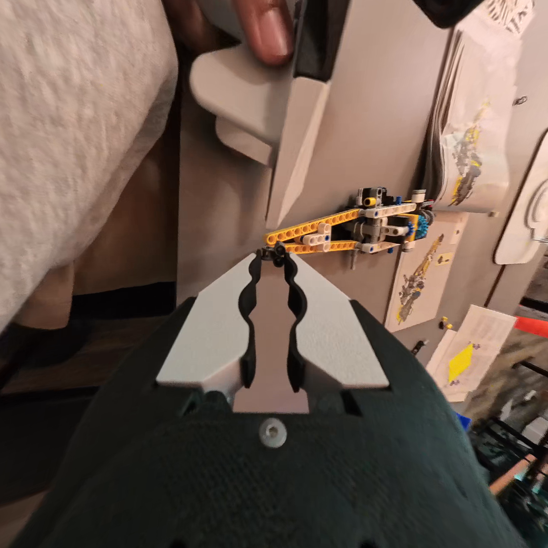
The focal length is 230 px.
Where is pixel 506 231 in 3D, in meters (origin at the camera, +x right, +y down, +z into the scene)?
(0.403, -0.074, 0.398)

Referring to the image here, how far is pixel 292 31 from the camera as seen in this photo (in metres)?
0.095

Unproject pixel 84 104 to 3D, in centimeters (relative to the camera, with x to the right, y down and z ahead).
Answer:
(-6.0, -5.4, 7.3)

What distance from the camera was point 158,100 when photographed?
122mm

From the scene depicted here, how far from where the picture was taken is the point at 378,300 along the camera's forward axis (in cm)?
31.6

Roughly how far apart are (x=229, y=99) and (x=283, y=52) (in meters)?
0.028

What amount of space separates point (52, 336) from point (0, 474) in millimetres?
657

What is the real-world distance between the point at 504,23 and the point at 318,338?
1.362 ft

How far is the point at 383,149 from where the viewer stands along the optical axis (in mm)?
239

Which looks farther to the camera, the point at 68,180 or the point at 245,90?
the point at 245,90

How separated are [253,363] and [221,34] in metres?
0.185

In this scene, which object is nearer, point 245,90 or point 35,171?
point 35,171

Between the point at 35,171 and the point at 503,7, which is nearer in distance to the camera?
the point at 35,171

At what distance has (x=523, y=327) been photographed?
2.250 m

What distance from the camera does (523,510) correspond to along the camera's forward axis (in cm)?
150.5

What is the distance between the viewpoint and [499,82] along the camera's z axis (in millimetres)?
271

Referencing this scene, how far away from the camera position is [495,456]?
12.754 ft
